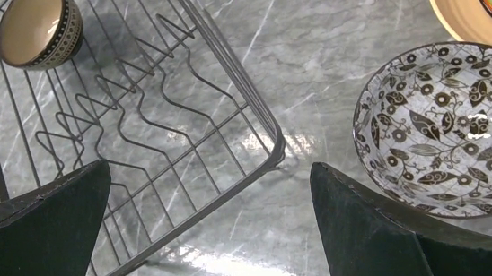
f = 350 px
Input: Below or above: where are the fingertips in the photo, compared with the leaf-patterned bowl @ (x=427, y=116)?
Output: In the photo, the fingertips are below the leaf-patterned bowl @ (x=427, y=116).
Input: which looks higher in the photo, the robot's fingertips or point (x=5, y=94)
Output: Point (x=5, y=94) is higher in the photo.
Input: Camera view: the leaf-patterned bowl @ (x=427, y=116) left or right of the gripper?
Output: That's right.
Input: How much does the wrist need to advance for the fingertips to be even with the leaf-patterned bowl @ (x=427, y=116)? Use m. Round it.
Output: 0.10 m in the pointing direction.
